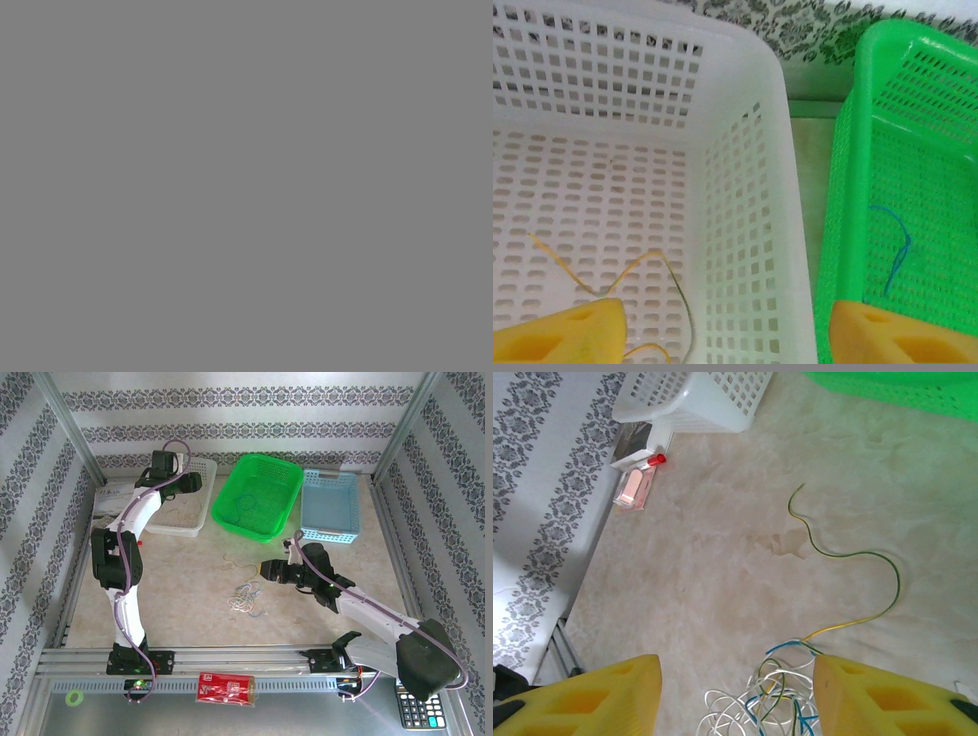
[request] The point at (656,359) — depth, in centimetres?
[reply] 22.2
[request] What's the distance from my viewpoint to the point at (866,30), in centimetres?
[reply] 28.9
[request] Depth to the point at (523,313), please. Answer in centimetres.
[reply] 20.9
[request] am i right that the green basket at (847,224) is further from camera than the point at (577,333)
Reply YES or NO.
[reply] YES.
